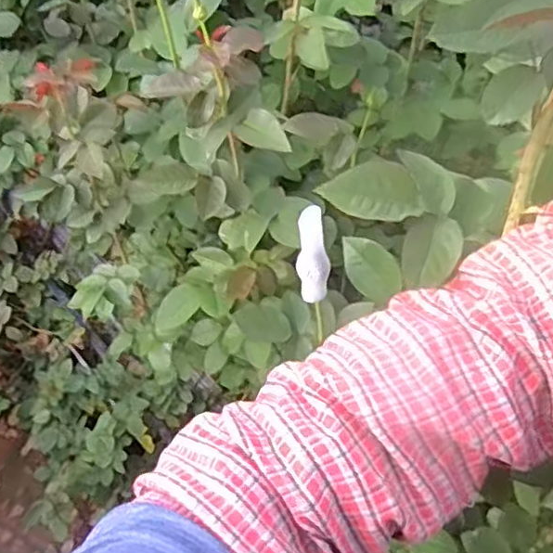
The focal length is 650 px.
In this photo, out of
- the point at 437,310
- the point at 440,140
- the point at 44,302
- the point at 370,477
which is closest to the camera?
the point at 370,477

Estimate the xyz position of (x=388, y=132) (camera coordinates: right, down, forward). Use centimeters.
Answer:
(13.3, -17.4, 78.5)

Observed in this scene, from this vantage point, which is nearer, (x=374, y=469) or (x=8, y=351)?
(x=374, y=469)

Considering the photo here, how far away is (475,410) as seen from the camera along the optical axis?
30.5 centimetres

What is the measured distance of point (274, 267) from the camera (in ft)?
2.099

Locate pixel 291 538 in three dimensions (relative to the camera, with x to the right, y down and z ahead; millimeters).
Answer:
(6, 110, 284)

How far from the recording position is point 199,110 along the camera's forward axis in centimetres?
47.6

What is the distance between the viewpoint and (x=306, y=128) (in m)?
0.598

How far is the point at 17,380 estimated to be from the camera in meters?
1.396

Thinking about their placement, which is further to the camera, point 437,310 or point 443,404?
point 437,310

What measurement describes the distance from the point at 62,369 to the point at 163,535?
977mm

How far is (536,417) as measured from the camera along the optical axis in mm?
317

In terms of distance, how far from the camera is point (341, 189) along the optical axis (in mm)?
333

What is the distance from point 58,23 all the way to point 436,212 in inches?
26.10

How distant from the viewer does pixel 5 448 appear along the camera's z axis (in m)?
1.473

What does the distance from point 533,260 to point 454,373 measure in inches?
2.62

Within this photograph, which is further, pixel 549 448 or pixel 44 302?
pixel 44 302

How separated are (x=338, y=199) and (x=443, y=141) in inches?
17.38

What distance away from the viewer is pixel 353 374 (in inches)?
11.94

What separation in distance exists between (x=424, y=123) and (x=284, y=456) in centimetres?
53.6

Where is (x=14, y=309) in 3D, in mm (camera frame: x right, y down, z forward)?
(-538, 67, 1303)

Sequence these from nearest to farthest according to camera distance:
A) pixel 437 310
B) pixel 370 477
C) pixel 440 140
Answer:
pixel 370 477 < pixel 437 310 < pixel 440 140

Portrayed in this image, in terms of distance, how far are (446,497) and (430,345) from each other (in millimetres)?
68
